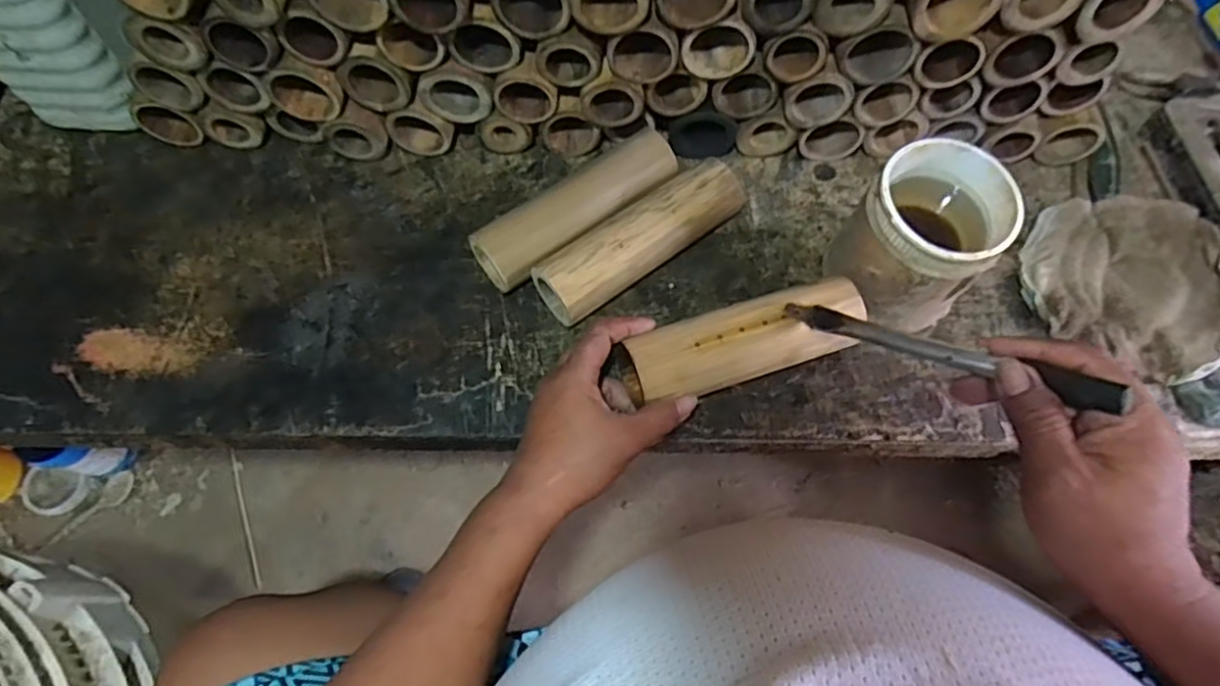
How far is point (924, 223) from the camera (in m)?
0.455
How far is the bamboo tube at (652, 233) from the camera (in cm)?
54.1
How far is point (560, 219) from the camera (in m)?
0.527
